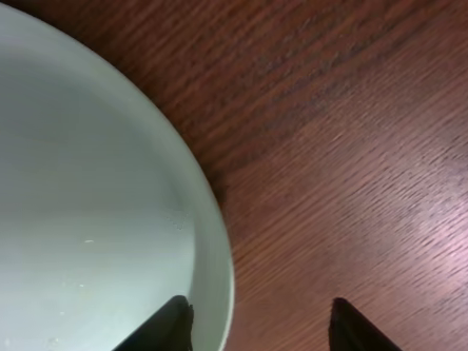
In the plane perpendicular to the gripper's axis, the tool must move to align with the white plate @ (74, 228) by 7.1 centimeters left and 0.3 centimeters up.
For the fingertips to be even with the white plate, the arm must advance 4.1 centimeters.
